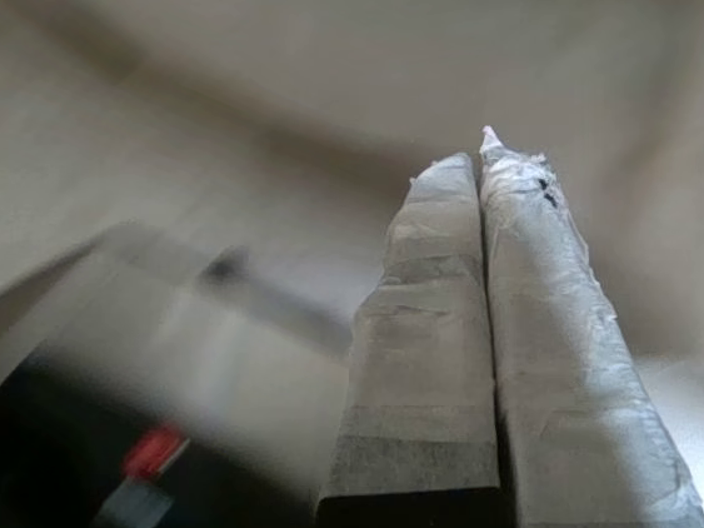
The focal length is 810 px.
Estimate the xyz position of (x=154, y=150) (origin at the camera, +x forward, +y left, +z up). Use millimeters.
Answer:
(919, 221, 128)

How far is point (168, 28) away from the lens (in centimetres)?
52.4

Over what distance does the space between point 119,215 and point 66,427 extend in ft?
1.206

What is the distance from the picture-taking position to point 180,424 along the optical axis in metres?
0.566

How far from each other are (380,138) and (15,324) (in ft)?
1.097

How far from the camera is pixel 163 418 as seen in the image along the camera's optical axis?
572mm

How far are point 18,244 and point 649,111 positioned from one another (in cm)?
82.1

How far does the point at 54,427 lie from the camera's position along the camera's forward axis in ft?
1.981

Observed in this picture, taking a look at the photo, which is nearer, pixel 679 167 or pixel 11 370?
pixel 679 167

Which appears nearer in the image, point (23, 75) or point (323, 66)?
point (323, 66)

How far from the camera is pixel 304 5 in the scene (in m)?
0.398

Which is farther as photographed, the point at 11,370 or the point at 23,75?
the point at 23,75

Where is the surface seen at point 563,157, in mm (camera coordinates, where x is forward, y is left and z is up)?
(365, -98, 50)

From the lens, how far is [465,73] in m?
0.361

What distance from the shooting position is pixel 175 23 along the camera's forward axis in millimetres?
509

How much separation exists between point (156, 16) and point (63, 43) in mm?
523

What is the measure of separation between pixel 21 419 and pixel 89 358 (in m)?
0.071

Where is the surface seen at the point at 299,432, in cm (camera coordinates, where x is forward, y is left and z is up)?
(53.6, 3.3, -10.9)

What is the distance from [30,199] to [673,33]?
0.842 meters

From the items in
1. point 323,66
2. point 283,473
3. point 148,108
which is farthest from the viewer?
point 148,108

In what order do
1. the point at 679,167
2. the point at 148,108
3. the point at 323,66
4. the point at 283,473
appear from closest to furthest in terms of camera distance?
the point at 679,167, the point at 323,66, the point at 283,473, the point at 148,108

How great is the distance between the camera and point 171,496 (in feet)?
1.838

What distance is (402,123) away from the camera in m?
0.439
